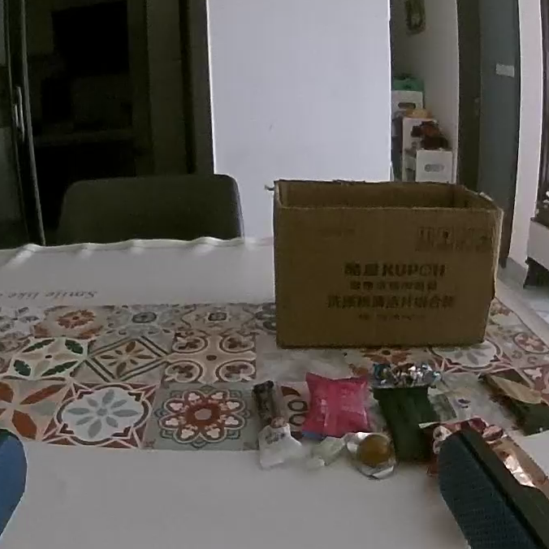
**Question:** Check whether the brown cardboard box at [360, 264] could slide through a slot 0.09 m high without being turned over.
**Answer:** no

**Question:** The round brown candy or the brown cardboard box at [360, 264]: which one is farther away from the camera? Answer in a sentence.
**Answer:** The brown cardboard box is farther.

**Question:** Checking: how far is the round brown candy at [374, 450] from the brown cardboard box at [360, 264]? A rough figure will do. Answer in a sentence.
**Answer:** I get 0.19 m.

